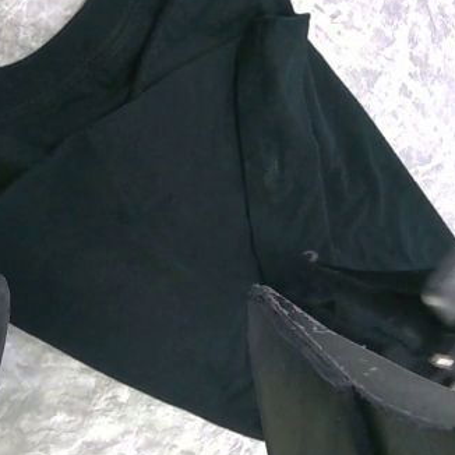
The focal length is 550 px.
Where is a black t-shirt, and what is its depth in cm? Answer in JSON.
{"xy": [155, 166], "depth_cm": 29.2}
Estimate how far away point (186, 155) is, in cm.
30.4
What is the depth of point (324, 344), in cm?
10.1
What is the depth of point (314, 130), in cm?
36.8
